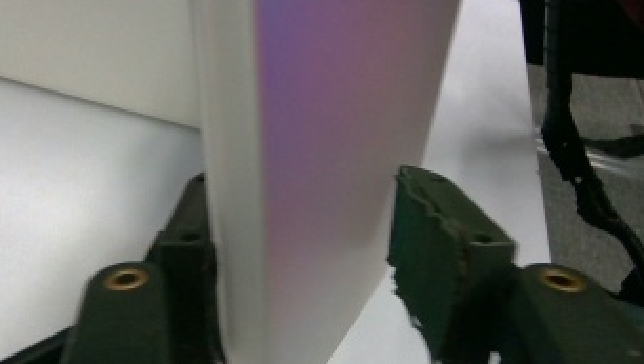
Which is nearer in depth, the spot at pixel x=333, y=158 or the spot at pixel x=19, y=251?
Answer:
spot at pixel x=333, y=158
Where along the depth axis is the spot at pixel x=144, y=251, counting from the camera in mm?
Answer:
193
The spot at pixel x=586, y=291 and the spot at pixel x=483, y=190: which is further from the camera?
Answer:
spot at pixel x=483, y=190
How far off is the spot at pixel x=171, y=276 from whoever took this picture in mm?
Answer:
76
